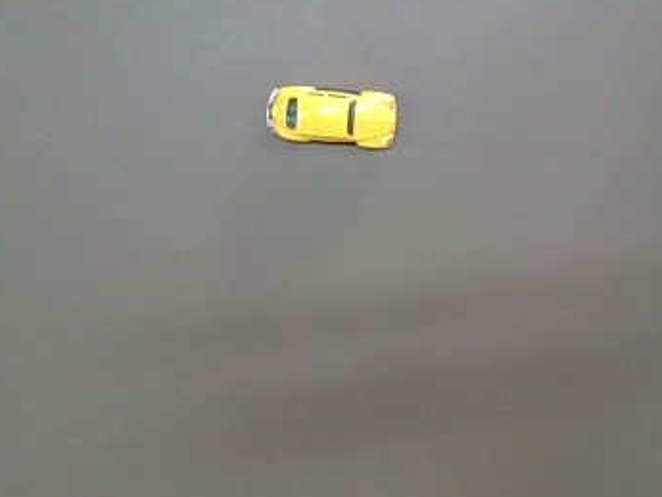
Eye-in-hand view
Can u tell how long the yellow beetle car is
In cm, please. Roughly is fine. Answer: Roughly 11 centimetres.
the yellow beetle car how wide
In cm, please. Roughly is fine. Answer: Roughly 5 centimetres.
What's the depth of the yellow beetle car in this frame in cm? Roughly is fine. Answer: Roughly 62 centimetres.
